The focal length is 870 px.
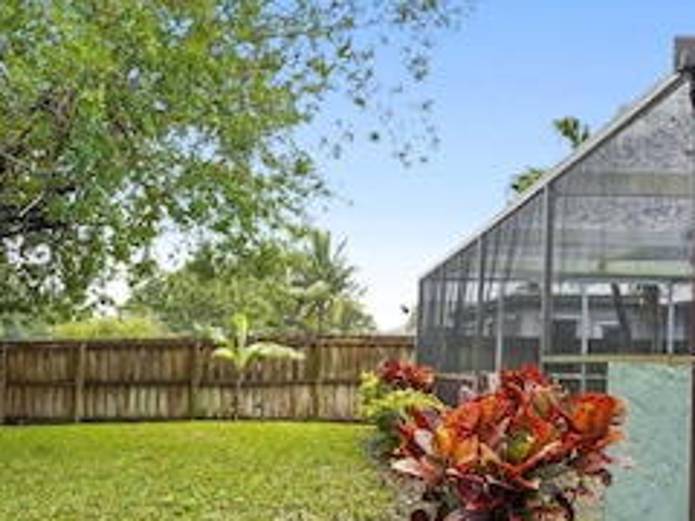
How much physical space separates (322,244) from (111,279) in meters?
14.3

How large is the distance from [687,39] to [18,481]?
19.4 feet

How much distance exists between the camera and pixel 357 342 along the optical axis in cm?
1486

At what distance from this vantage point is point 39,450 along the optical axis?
943cm

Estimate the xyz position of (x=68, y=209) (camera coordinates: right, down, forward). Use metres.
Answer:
(-2.26, -0.41, 6.76)

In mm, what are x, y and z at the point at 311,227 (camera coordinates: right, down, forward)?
(-511, -386, 10902)

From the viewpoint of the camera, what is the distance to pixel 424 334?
41.4ft

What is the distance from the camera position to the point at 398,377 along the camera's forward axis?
1054cm

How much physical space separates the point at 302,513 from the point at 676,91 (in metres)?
3.51

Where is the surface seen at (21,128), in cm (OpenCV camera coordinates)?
(-245, -99, 627)

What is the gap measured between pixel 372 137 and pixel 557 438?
840 centimetres

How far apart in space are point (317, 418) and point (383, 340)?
173 centimetres

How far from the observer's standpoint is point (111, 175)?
7.01m

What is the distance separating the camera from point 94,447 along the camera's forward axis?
32.2 ft

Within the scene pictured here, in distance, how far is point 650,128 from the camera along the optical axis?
4.44 meters

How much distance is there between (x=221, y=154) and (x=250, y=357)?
20.1ft

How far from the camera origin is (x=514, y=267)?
23.9 feet

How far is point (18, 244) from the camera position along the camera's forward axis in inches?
365
